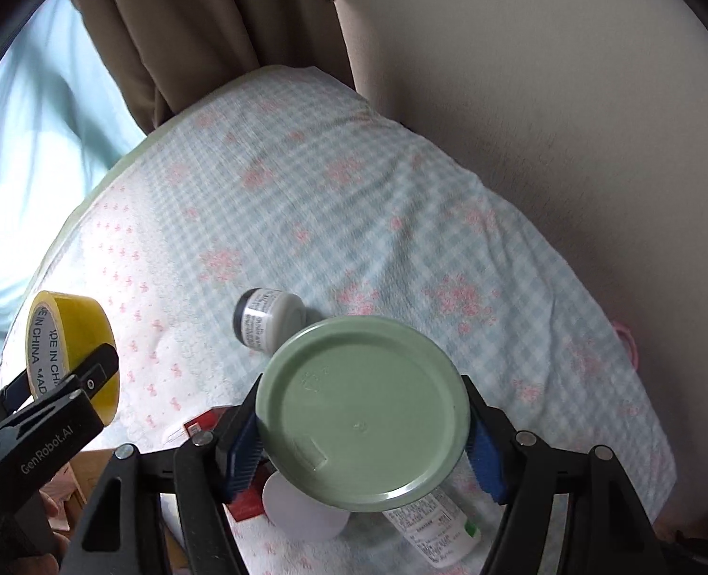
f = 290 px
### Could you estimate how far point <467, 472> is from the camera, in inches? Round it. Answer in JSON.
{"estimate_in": 8}

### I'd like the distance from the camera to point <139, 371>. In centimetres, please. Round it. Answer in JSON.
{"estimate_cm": 27}

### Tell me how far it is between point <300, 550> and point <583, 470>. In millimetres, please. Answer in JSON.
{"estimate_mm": 277}

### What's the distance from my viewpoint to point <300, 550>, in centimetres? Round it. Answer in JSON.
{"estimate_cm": 19}

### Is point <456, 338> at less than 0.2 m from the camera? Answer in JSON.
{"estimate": false}

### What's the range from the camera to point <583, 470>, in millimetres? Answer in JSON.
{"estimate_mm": 50}

